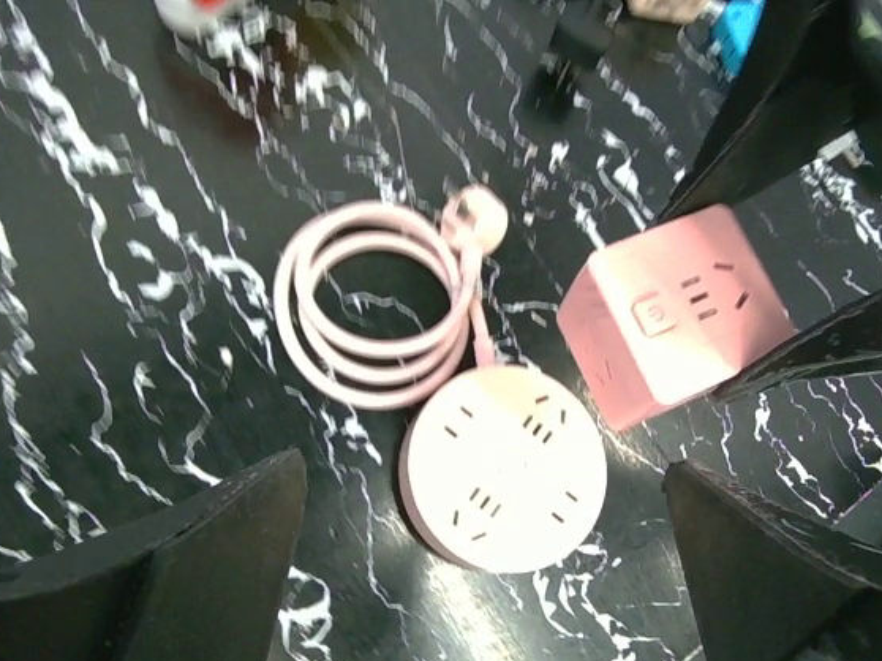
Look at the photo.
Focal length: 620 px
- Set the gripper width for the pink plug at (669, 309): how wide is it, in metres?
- Probably around 0.077 metres.
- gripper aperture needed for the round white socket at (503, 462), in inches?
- That'd be about 4.0 inches.
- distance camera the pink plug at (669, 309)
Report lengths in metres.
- Somewhere near 0.210 metres.
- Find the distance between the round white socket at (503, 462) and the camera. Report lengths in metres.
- 0.296 metres from the camera.
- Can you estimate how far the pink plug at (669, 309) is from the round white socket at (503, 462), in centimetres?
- About 12.0 centimetres.
